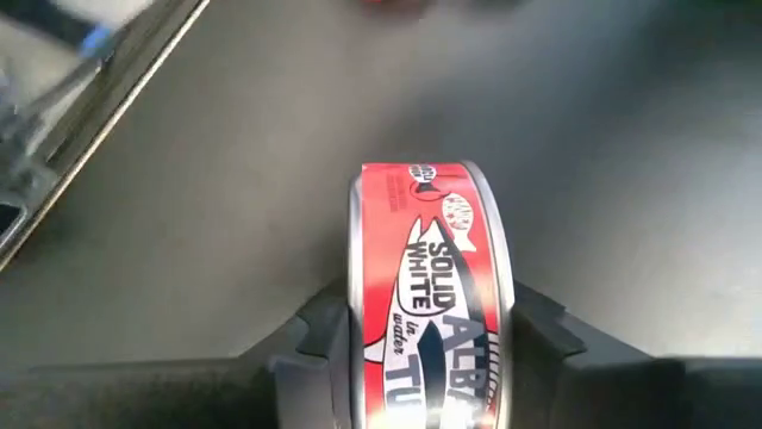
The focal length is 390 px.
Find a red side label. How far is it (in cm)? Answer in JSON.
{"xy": [430, 286], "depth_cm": 8.0}
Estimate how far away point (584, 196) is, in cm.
28.0
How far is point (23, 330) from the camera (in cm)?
20.9
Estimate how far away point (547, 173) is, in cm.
27.7
